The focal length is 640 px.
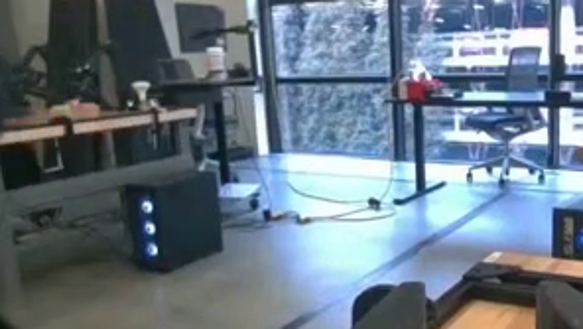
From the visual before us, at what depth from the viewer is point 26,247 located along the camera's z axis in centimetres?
422.5

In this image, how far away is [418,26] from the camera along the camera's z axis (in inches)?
197.45

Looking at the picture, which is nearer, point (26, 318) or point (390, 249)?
point (26, 318)

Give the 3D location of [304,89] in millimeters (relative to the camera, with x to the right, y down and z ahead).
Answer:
(136, -650, 5720)

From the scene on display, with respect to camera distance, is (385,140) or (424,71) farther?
(385,140)

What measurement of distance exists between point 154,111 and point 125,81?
1.138ft

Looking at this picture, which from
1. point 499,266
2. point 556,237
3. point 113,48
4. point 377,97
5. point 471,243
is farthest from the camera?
point 377,97

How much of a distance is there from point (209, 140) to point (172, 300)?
2118mm

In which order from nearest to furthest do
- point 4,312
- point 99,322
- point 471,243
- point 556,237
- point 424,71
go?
1. point 556,237
2. point 99,322
3. point 4,312
4. point 471,243
5. point 424,71

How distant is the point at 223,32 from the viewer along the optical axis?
5.134 metres

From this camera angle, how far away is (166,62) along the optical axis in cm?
456.1

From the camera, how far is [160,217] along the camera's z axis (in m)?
3.729

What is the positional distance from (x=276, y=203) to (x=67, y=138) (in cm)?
175.6

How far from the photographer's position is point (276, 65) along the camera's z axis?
19.224 ft

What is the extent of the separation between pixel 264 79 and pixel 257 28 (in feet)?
1.490

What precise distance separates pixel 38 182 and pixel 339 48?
106.13 inches

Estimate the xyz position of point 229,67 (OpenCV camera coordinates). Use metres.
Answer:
(-0.439, -0.728, 5.096)

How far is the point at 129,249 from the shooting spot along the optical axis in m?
4.176

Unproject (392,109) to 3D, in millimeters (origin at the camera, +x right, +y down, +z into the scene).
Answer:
(846, -456, 5263)

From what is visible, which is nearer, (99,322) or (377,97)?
(99,322)

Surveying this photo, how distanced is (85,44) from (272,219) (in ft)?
5.418

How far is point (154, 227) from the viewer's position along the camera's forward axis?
372.1 centimetres

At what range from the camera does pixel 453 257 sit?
3.524 m
